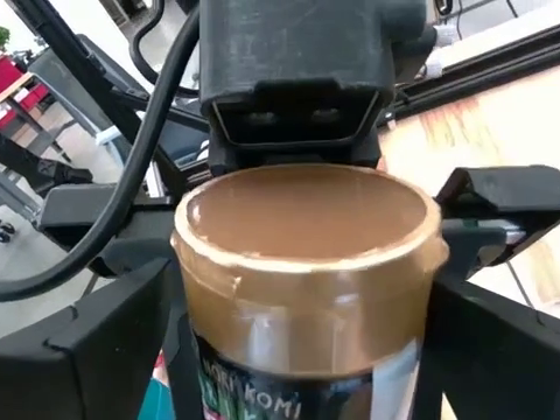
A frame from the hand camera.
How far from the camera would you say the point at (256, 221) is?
8.4 centimeters
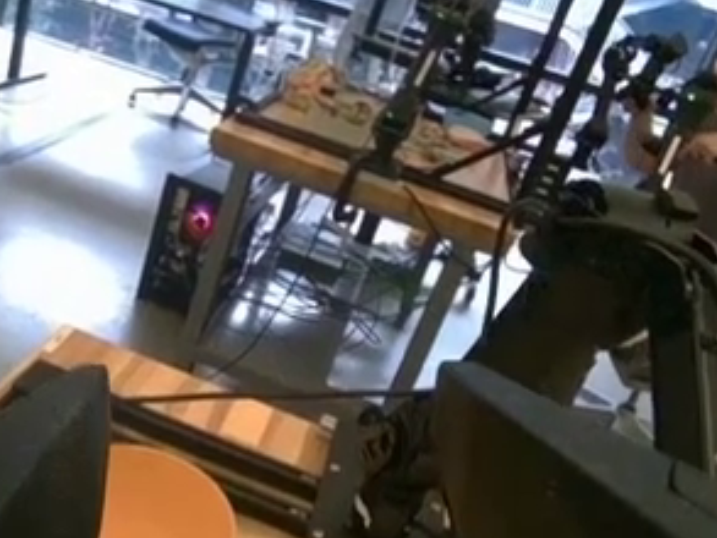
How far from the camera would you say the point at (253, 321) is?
270.3 centimeters
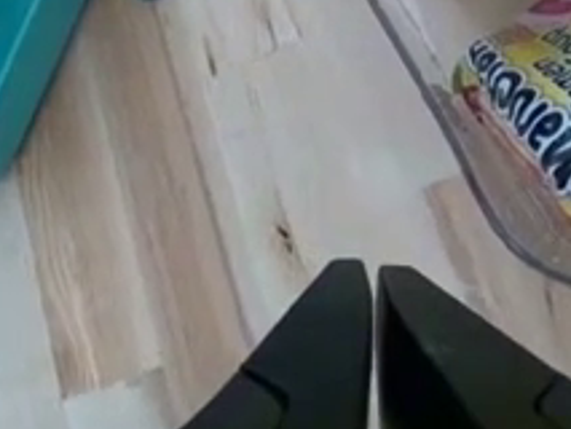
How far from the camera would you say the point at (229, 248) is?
32.3 centimeters
